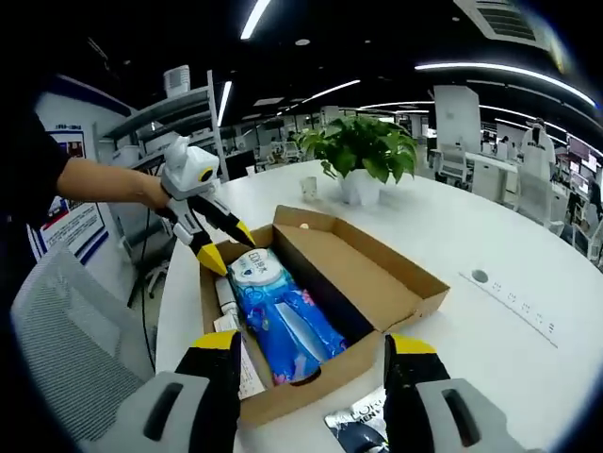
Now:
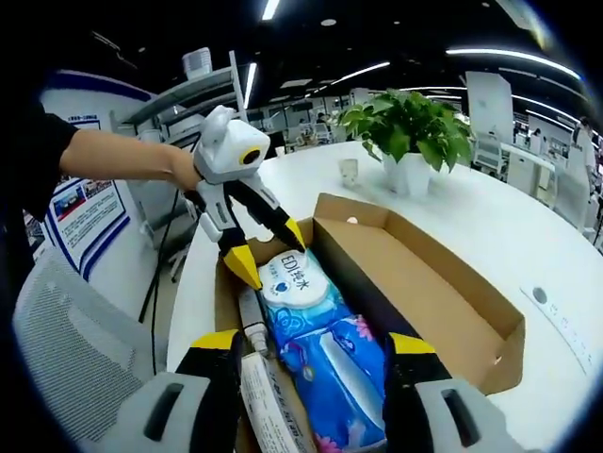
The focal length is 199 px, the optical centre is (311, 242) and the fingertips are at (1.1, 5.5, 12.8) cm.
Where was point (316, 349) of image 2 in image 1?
[271, 307]
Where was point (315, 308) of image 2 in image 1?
[272, 284]
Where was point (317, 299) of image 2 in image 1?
[274, 278]
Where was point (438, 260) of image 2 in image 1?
[376, 253]
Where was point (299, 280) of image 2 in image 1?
[260, 267]
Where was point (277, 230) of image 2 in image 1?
[231, 232]
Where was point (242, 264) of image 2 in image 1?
[211, 258]
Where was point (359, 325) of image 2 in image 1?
[304, 295]
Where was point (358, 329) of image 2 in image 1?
[303, 298]
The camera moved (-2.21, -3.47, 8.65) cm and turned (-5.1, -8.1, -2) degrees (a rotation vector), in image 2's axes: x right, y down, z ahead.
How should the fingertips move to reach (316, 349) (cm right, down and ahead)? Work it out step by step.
Same point in image 1: (271, 307)
Lens distortion: too large to triangulate
Depth ≈ 15.2 cm
Right of the camera ≈ 0.4 cm
Down from the camera ≈ 9.1 cm
From the fingertips = (right, down, depth) - fingertips = (0.4, 9.1, 15.2) - (1.1, 5.5, 12.8) = (-0.7, 3.6, 2.4) cm
Between the fingers? no
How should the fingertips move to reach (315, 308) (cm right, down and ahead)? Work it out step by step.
Same point in image 1: (272, 284)
Lens distortion: small
Without the rotation = (272, 284) rotated by (5.1, 8.1, 2) degrees = (300, 264)
Disparity in y = 264 - 308 = -44 px
Pixels from centre = 264 - 242 = 22 px
Depth = (focal length · move down - pixels from centre · move ahead) / disparity = (199 · (-3.47) - 22 · 8.65) / (-44) = (-690.53 - 190.3) / (-44) = -880.83 / (-44) = 20.0 cm
Right of the camera ≈ 0.3 cm
Down from the camera ≈ 6.8 cm
From the fingertips = (right, down, depth) - fingertips = (0.3, 6.8, 20.0) - (1.1, 5.5, 12.8) = (-0.8, 1.3, 7.2) cm
Between the fingers? no
